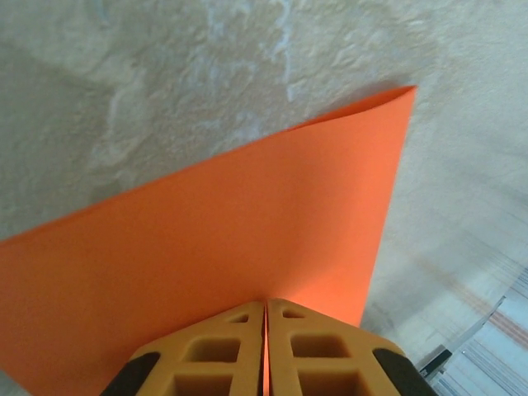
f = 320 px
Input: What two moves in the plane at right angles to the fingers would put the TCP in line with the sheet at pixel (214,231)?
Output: 1.0 centimeters left and 3.7 centimeters up
